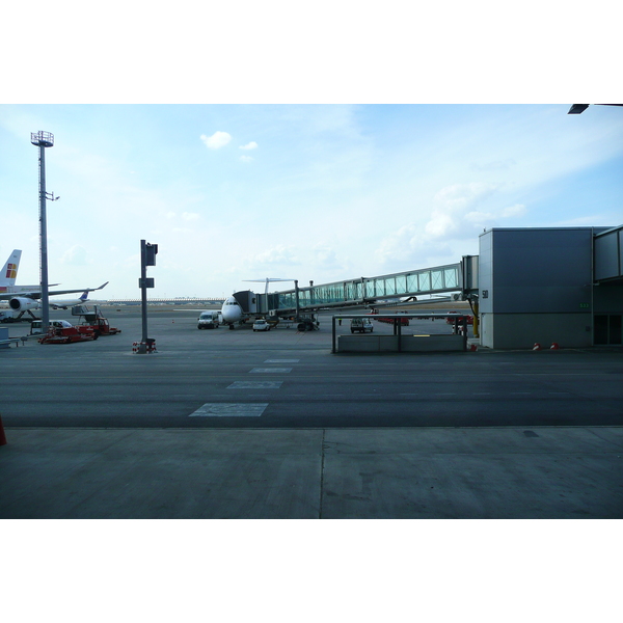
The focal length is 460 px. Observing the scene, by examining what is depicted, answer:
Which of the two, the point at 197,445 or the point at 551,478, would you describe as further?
the point at 197,445

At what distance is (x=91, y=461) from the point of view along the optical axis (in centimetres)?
869

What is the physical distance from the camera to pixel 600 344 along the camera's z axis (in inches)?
1144

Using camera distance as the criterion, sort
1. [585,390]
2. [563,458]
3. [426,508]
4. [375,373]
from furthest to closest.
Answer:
[375,373]
[585,390]
[563,458]
[426,508]

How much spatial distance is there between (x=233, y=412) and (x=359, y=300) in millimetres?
32161

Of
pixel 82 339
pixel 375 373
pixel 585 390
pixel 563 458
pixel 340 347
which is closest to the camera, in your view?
pixel 563 458

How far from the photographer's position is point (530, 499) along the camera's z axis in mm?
6852

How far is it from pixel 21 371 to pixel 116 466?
15701 millimetres

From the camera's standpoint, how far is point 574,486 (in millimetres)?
7371

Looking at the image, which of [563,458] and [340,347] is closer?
[563,458]

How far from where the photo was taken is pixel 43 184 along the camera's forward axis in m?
40.4

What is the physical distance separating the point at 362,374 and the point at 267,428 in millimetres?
8961

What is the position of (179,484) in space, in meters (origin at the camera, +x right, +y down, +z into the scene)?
(-2.15, 2.81, 7.54)

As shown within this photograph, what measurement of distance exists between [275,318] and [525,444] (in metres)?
46.6

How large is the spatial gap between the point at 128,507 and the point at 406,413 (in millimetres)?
7816

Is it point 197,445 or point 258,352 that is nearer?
point 197,445

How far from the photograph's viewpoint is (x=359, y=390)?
15.8 meters

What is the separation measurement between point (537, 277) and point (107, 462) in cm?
2729

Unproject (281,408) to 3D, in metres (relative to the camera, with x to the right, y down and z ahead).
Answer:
(-0.84, 2.76, 13.20)

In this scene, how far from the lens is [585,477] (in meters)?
7.77

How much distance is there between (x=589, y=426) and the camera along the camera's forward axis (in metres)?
11.0

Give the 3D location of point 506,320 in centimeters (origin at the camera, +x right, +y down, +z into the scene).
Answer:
(1208, 55, 2878)

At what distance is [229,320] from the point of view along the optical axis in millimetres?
53000
